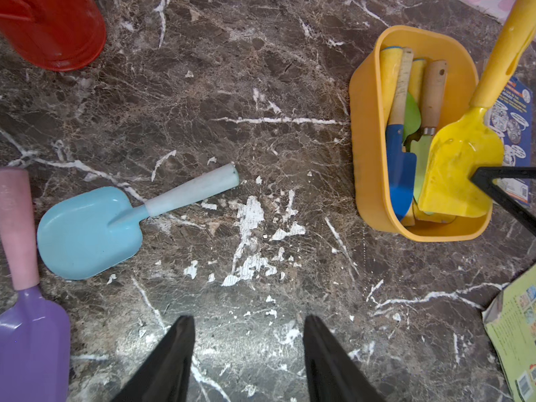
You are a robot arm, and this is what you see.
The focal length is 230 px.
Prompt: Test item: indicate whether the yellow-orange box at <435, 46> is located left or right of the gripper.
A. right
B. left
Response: A

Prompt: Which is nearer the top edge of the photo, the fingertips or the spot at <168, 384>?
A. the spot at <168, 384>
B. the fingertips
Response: B

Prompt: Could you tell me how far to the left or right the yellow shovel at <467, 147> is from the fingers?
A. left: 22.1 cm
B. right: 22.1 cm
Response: B

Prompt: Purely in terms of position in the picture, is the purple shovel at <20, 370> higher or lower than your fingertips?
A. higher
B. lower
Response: B

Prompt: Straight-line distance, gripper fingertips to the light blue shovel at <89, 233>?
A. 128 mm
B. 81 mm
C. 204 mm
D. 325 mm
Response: C

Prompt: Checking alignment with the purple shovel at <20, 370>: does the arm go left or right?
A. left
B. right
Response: A

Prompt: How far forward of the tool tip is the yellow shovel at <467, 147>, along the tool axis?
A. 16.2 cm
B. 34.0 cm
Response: A

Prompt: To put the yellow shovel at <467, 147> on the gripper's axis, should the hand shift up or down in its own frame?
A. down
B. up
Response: B

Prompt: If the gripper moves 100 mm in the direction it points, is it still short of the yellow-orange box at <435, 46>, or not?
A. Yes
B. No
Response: A

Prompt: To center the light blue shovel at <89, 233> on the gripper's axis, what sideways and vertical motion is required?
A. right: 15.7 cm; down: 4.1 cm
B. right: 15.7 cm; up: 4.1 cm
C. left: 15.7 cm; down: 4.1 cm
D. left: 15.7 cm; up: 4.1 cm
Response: C

